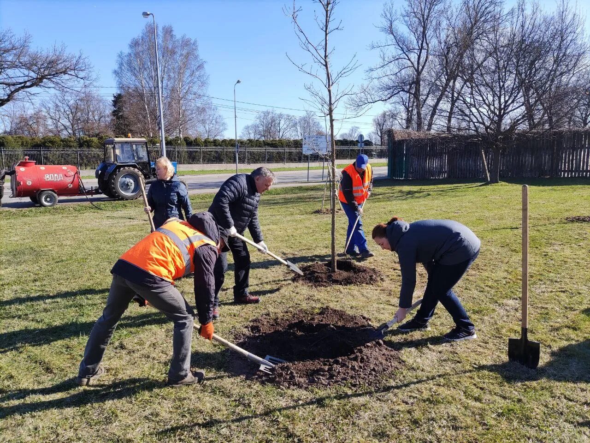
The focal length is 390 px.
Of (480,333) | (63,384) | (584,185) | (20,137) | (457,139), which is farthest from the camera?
(20,137)

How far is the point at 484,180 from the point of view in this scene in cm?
1909

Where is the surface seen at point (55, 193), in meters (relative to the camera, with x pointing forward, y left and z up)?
(13.60, 8.39, 0.99)

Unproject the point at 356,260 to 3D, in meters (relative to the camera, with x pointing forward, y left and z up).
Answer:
(6.94, -1.09, -0.70)

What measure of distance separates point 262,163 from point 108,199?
83.5 ft

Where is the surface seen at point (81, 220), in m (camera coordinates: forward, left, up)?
(11.29, 6.21, 0.02)

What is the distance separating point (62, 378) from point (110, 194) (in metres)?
12.2

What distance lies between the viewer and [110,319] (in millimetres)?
3150

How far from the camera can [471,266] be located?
626 centimetres

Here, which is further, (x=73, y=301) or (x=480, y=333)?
(x=73, y=301)

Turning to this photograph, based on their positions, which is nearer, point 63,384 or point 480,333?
point 63,384

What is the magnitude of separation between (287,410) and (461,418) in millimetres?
1294

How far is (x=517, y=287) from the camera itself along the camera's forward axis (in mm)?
5332

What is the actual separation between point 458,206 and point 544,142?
9.86 metres

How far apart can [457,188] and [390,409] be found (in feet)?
50.1

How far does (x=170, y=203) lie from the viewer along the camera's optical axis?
5.20 meters

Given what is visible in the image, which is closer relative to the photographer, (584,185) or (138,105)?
(584,185)

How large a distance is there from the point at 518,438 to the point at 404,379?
0.92 m

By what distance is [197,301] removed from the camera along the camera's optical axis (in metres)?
3.02

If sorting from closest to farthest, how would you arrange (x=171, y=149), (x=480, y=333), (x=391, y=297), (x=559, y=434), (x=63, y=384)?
1. (x=559, y=434)
2. (x=63, y=384)
3. (x=480, y=333)
4. (x=391, y=297)
5. (x=171, y=149)

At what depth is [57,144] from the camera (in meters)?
28.6

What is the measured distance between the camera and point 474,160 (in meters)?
20.2

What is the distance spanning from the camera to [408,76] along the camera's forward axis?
31422mm
